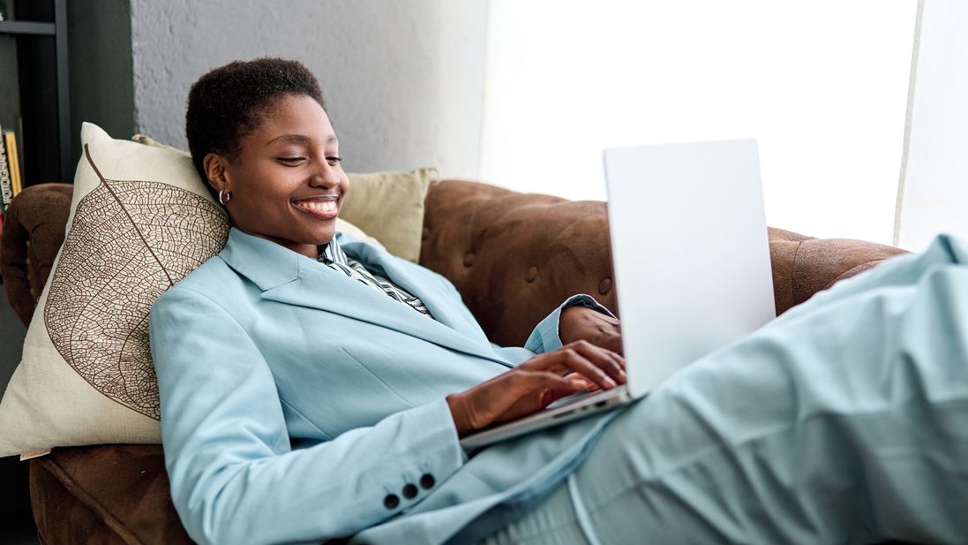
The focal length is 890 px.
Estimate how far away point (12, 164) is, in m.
2.012
